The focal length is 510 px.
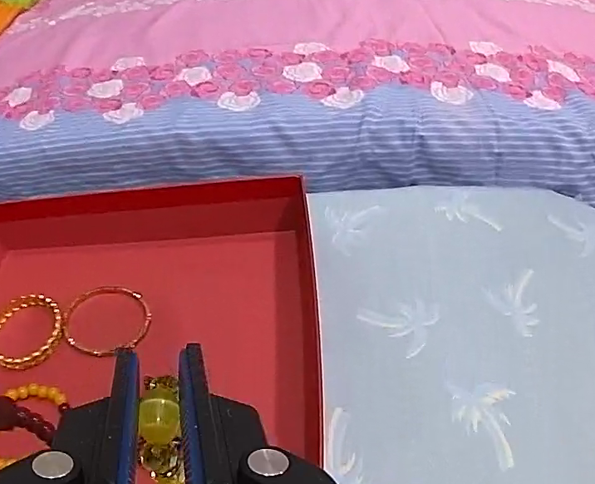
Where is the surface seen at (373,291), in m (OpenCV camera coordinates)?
(0.049, 0.031, 0.325)

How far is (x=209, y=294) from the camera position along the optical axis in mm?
328

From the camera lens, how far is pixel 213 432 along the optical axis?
0.087m

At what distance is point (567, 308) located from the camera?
30.7 cm

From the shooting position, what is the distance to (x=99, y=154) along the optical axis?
0.417m

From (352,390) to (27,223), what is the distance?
0.261 m

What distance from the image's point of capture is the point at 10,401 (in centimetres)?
26.5

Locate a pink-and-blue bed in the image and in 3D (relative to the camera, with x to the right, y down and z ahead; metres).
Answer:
(366, 68), at (0.070, -0.160, 0.466)

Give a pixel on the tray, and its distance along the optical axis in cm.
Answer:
[312,309], 26.7 cm

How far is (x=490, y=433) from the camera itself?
0.252m

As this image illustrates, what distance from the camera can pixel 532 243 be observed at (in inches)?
13.71

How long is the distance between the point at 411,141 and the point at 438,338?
176 mm

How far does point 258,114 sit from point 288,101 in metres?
0.032

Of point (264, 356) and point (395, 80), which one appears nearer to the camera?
point (264, 356)

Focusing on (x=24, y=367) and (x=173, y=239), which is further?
(x=173, y=239)

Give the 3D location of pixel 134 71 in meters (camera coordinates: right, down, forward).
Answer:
(-0.164, -0.180, 0.498)

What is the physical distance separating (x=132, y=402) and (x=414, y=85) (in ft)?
1.374

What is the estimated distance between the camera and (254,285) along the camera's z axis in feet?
1.093

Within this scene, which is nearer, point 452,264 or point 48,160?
point 452,264

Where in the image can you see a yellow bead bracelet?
[159, 417]
